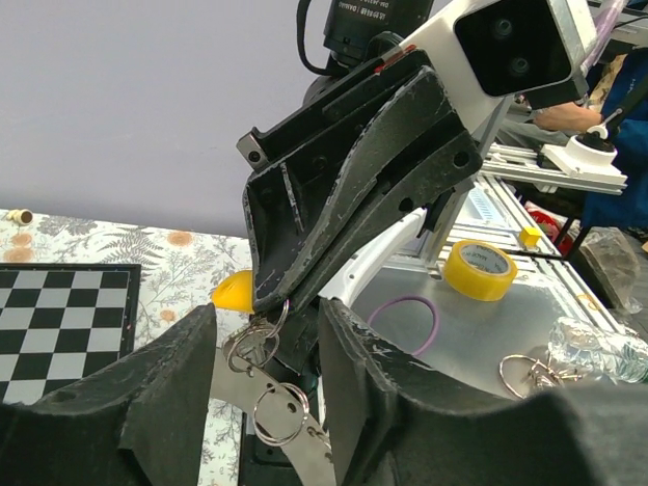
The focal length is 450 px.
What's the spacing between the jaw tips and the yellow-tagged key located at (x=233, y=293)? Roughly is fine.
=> 2 inches
